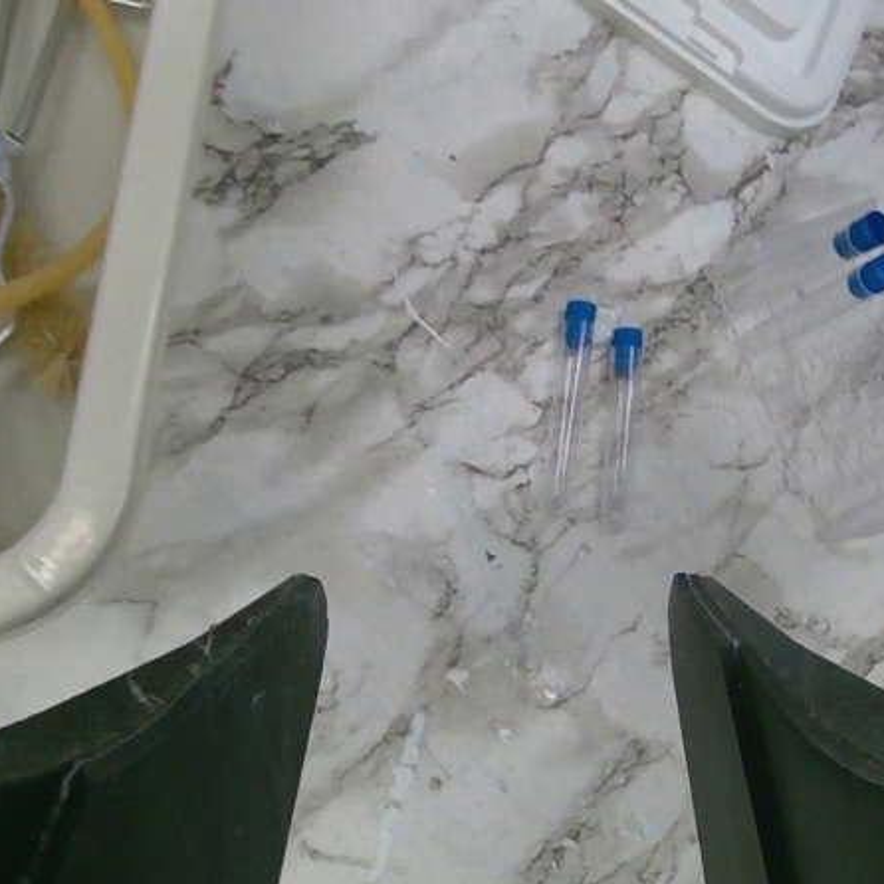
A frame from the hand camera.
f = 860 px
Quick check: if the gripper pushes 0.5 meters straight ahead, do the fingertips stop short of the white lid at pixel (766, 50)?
no
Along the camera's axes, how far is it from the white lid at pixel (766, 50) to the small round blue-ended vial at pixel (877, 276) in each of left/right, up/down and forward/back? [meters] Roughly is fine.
right: 0.02, down: 0.13, back: 0.09
